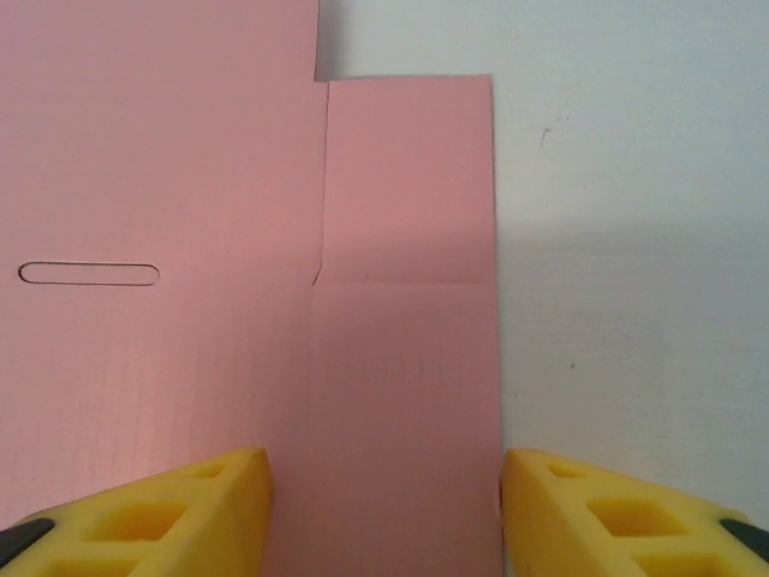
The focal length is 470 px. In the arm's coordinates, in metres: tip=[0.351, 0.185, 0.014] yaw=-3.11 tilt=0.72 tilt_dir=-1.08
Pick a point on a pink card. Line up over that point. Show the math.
Pink card: at (166, 137)
Where the gripper would land: (391, 466)
Gap right in the image ≈ -0.041 m
Gap up in the image ≈ 0.067 m
Image right, in the arm's axes = (cos(yaw), sin(yaw)) = (cos(-3.11), sin(-3.11)) = (-1.000, -0.032)
Image up, in the arm's axes = (-sin(yaw), cos(yaw)) = (0.032, -1.000)
Move = gap right × image right + gap up × image up = -0.041 × (-1.000, -0.032) + 0.067 × (0.032, -1.000) = (0.043, -0.066) m
Goal = tip + move = (0.351, 0.185) + (0.043, -0.066) = (0.394, 0.119) m
Distance to move = √(0.043² + (-0.066)²) = 0.079 m
Lined up before the move (within 0.02 m)? 0.079 ≥ 0.02, so no
